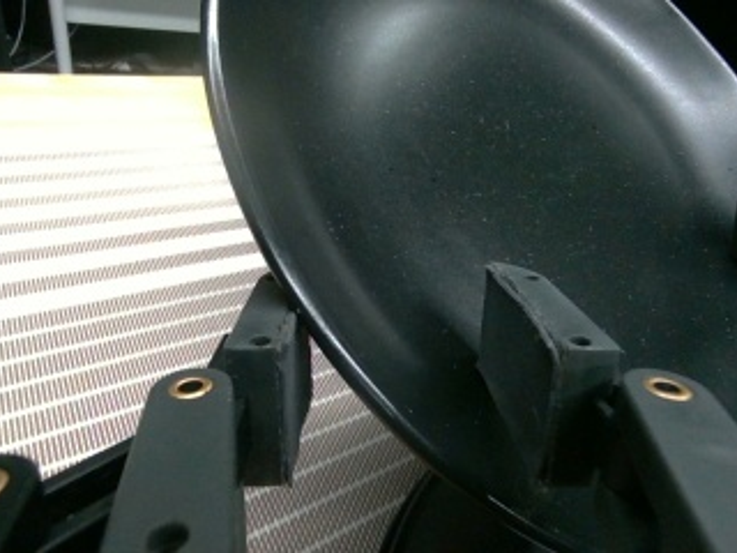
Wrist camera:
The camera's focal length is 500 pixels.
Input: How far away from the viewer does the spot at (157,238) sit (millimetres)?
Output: 263 mm
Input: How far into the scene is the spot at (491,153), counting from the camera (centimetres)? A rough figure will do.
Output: 17 cm
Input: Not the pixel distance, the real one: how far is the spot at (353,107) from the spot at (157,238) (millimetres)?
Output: 169 mm
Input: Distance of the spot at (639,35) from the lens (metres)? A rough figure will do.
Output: 0.21 m
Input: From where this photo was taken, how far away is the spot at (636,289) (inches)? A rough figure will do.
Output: 7 in
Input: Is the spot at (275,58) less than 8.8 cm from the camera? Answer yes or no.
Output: no
